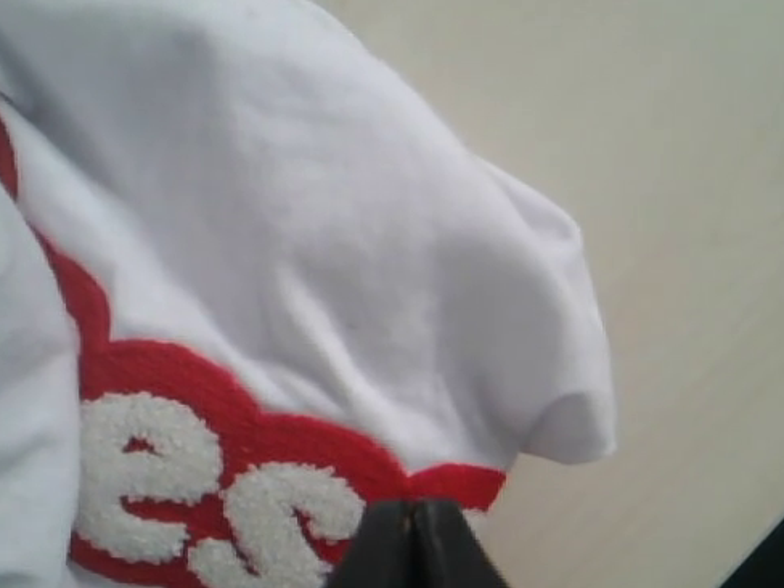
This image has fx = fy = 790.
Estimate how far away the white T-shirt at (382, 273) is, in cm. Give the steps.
True span ≈ 9.4 cm
Endpoints: (79, 363), (569, 218)
Span in pixels = sqrt((569 - 79)^2 + (363 - 218)^2) = 511 px
Depth = focal length * true span / span in pixels = 790 * 9.4 / 511 = 14.5 cm
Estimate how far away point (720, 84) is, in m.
0.226
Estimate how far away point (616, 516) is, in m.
0.246
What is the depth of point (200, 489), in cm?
14.8
